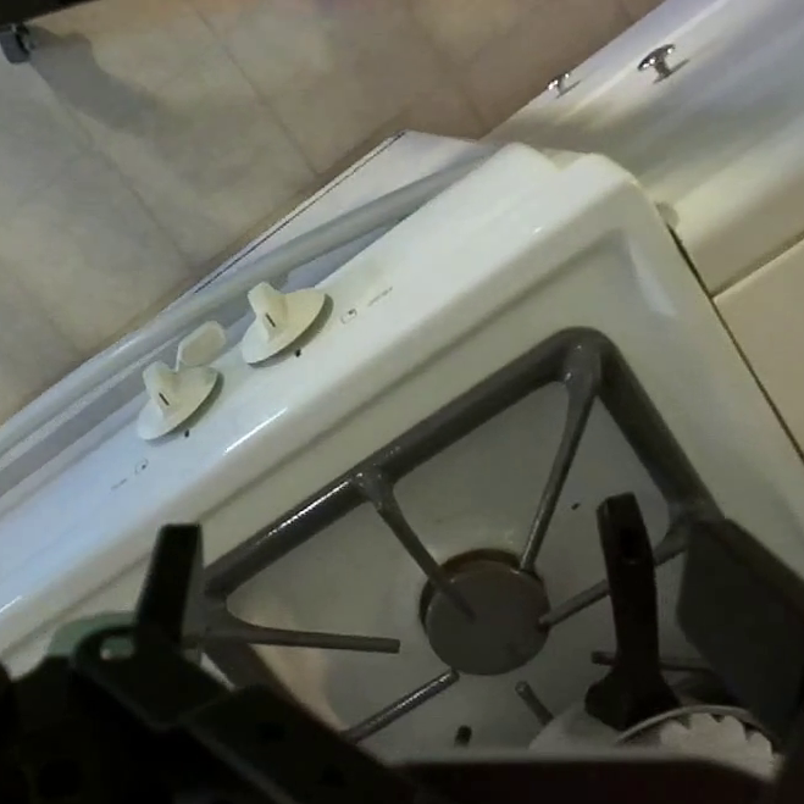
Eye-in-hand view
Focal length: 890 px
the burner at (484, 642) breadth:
7 cm.
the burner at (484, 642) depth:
49 cm.
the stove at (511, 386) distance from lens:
42 cm.
